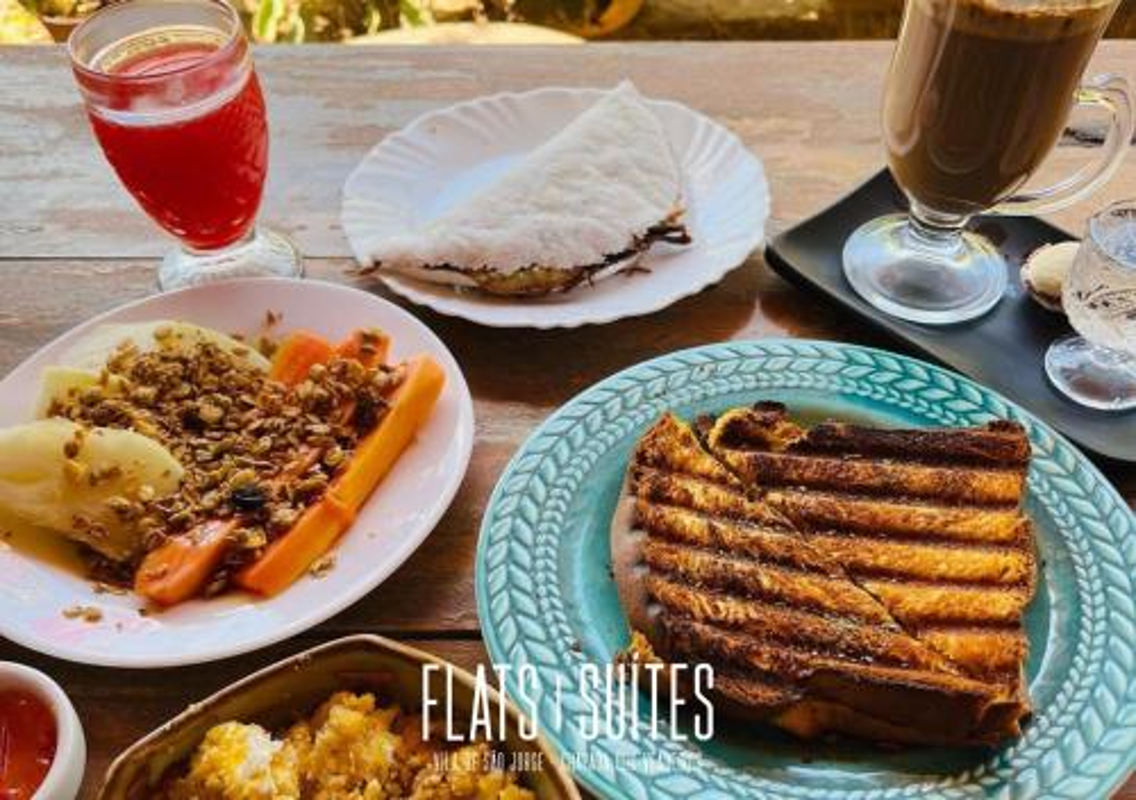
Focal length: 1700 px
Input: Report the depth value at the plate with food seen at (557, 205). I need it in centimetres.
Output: Roughly 77.3 centimetres
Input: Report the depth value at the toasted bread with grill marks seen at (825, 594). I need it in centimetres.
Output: Roughly 60.1 centimetres
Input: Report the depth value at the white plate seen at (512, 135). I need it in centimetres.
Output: Roughly 85.4 centimetres
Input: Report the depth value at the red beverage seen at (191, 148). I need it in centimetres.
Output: Roughly 73.1 centimetres
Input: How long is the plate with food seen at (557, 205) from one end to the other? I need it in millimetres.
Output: Roughly 195 millimetres
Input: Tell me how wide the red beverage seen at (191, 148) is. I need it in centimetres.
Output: Roughly 6.8 centimetres
